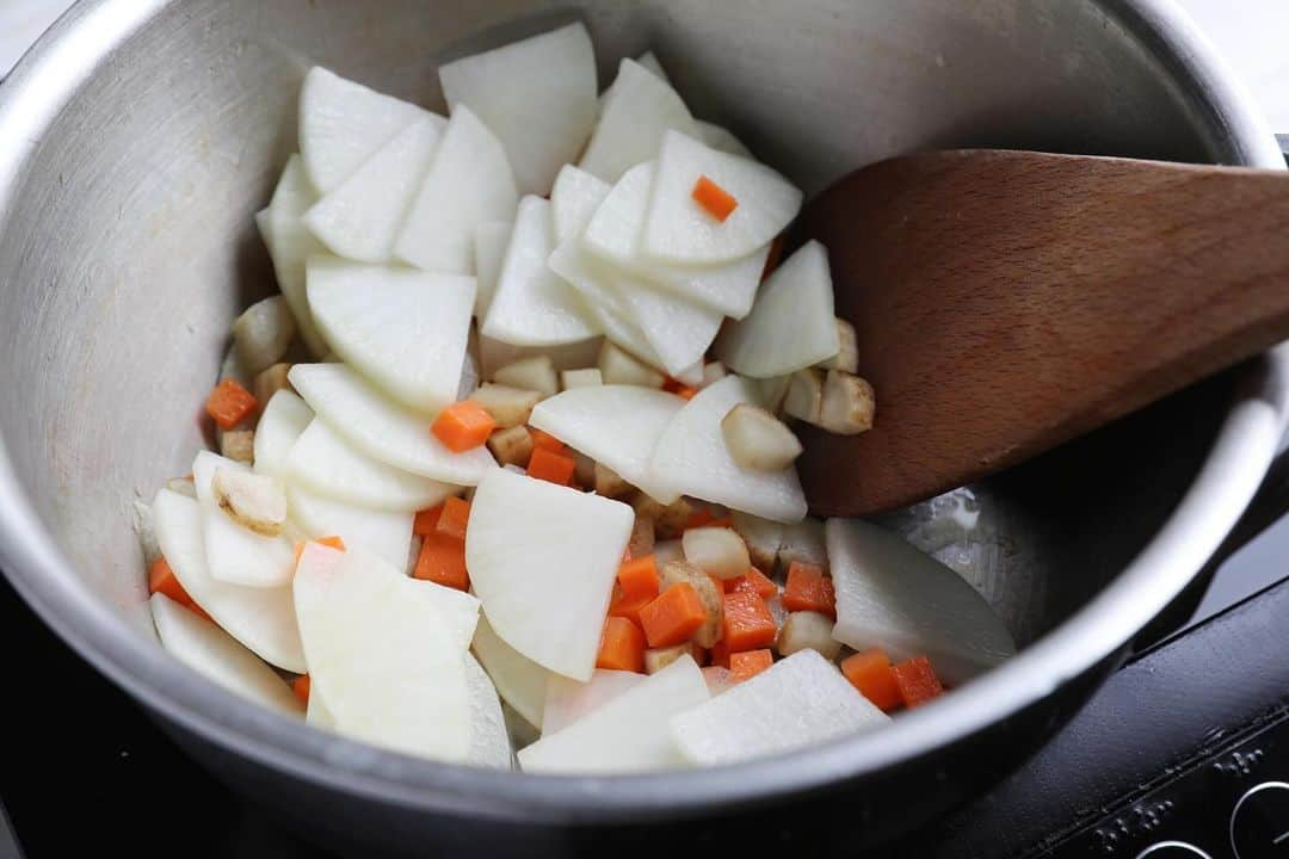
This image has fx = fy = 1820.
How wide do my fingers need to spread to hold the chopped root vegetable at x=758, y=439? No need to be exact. 13mm
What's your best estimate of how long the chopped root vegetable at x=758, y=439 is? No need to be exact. 18mm
